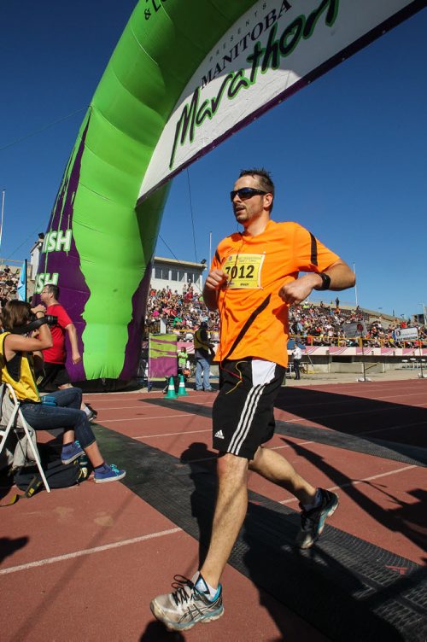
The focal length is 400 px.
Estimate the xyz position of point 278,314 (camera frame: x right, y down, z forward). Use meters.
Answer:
(0.35, -0.03, 2.12)

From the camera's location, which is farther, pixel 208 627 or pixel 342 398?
pixel 342 398

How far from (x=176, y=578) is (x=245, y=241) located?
1.89 meters

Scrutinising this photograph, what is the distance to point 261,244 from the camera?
2.26 metres

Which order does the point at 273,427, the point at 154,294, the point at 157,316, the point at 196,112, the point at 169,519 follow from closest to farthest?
the point at 273,427
the point at 169,519
the point at 196,112
the point at 157,316
the point at 154,294

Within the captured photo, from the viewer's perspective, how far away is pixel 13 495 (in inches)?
131

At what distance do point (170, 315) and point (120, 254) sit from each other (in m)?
16.5

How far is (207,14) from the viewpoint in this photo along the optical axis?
7379mm

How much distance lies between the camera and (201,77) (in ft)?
26.2

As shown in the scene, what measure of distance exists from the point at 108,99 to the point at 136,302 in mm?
4828

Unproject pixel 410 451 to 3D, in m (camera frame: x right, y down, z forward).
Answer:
(2.39, 1.58, 4.82)

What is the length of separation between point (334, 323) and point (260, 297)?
36935mm

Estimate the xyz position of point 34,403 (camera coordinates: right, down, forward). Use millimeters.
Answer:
(-1547, 713, 3434)

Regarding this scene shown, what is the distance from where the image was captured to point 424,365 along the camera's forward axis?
95.8 feet

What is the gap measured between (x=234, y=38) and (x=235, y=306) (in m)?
7.05

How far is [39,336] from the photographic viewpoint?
3.52 meters

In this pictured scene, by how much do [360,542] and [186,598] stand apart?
1263 mm

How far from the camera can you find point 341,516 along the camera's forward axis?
288cm

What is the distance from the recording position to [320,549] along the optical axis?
233 centimetres

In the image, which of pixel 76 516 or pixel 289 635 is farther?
pixel 76 516

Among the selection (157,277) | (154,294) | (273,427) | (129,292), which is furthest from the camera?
(157,277)

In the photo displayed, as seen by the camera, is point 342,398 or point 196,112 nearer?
point 196,112

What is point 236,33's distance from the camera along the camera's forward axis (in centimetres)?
709
